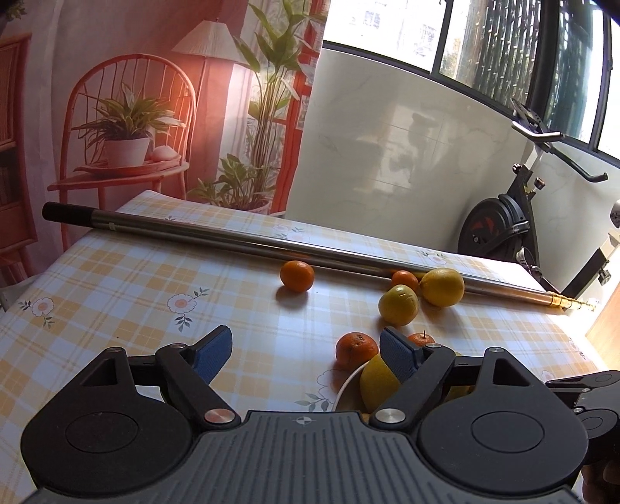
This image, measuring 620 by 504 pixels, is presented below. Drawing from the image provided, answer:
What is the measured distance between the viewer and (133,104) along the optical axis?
2.005ft

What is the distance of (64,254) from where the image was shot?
295 mm

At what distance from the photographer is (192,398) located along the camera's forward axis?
6.6cm

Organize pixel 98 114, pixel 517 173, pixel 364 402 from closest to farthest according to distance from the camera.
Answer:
pixel 364 402 < pixel 98 114 < pixel 517 173

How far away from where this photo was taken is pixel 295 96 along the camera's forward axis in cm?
99.9

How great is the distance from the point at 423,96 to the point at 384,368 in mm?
1444

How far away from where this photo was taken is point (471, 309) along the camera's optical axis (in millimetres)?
386

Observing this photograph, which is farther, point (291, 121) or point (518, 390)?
point (291, 121)

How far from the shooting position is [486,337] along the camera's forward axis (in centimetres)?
33.4

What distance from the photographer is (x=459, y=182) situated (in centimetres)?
142.0

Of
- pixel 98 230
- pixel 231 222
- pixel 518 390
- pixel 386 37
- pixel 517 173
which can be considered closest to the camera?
pixel 518 390

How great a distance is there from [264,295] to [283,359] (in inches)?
3.70

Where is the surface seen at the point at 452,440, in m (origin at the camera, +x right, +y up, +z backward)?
(0.032, -0.038, -0.048)

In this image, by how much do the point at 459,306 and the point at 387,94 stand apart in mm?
1205

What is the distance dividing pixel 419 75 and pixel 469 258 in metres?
1.159

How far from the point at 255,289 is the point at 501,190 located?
5.512 ft

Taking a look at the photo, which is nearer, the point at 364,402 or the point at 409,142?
the point at 364,402

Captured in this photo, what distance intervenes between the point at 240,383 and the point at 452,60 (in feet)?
5.944

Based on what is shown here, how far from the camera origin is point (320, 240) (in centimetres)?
47.7

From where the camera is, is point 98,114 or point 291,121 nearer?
point 98,114

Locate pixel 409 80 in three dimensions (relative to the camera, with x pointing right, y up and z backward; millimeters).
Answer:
(512, 886, -1149)

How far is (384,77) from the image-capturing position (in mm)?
1150

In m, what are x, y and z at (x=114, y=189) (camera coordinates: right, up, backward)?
(-0.558, 0.214, -0.702)
